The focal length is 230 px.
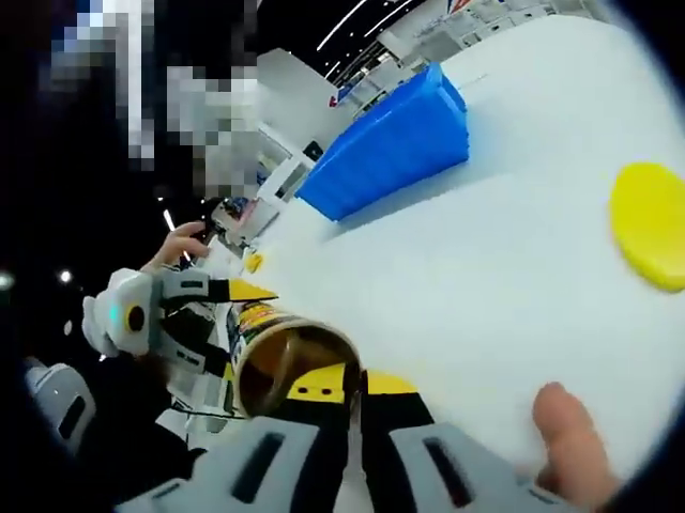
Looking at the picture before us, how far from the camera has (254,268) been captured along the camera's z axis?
2.271 ft

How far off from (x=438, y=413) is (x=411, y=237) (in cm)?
13.0

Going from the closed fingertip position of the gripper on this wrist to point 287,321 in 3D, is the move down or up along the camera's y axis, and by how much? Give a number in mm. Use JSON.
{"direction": "up", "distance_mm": 27}

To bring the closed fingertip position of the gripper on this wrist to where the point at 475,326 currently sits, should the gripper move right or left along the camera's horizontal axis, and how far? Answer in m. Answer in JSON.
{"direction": "right", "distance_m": 0.047}

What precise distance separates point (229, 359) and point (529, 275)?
0.24 metres

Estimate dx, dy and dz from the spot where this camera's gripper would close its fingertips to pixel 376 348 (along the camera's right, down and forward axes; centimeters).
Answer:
(0.3, 0.3, 0.8)

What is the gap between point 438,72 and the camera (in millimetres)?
156

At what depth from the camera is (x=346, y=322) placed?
0.18 meters

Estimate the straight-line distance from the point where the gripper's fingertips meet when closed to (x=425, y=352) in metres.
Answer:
0.03

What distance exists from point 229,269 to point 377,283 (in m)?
1.12

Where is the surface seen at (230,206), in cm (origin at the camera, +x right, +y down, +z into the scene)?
(-84.9, -35.0, 135.9)

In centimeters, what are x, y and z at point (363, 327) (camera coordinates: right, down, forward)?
(0.7, 5.1, 15.8)

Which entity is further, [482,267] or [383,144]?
[383,144]

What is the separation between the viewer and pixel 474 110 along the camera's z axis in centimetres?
21.0

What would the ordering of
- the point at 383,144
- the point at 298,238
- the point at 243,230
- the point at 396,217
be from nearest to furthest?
1. the point at 383,144
2. the point at 396,217
3. the point at 298,238
4. the point at 243,230

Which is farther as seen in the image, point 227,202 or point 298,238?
point 227,202

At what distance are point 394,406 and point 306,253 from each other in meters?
0.31

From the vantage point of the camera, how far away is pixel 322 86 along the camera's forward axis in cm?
267.5

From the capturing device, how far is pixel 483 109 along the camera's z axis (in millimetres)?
196

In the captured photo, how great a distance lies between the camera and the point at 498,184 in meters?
0.13

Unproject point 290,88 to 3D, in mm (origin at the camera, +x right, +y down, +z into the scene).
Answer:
(-867, -2310, 2346)

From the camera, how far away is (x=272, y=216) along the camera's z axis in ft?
3.91

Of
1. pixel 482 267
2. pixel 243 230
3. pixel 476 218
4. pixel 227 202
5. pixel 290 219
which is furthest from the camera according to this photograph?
pixel 243 230

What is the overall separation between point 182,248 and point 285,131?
3.12m

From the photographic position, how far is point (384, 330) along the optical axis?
0.14 metres

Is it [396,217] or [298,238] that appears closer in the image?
[396,217]

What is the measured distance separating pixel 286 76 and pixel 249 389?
3594 mm
